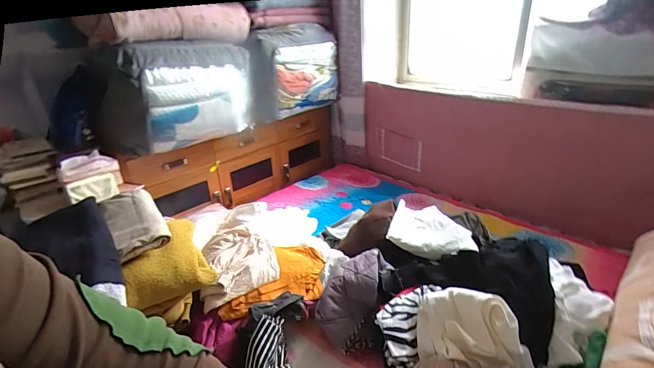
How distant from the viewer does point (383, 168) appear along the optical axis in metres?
2.265

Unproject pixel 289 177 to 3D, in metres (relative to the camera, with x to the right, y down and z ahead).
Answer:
(-0.221, -0.040, 2.124)

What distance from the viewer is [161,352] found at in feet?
0.951

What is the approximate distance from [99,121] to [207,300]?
850 millimetres

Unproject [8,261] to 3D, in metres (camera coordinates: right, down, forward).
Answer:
(-0.196, 0.048, 0.221)

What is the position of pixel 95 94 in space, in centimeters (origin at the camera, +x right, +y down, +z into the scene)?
(-88.1, -34.1, 136.0)

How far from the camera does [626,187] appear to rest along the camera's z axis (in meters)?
1.444

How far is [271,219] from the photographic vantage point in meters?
1.347

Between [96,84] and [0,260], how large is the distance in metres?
1.395

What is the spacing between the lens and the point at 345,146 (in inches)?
91.45

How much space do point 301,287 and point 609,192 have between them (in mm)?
1359

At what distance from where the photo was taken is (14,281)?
0.722 feet

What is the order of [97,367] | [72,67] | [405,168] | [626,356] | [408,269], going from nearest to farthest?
[97,367] < [626,356] < [408,269] < [72,67] < [405,168]

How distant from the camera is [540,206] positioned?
1775 millimetres

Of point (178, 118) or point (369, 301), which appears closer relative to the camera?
point (369, 301)

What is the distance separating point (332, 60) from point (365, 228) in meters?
1.135

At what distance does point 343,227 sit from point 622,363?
975 mm

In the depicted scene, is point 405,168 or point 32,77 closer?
point 32,77

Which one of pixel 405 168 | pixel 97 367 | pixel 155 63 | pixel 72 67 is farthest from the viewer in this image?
pixel 405 168

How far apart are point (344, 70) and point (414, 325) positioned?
1.553 meters

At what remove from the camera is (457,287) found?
901mm

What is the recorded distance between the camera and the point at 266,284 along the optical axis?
3.592 ft

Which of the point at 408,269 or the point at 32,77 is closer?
the point at 408,269
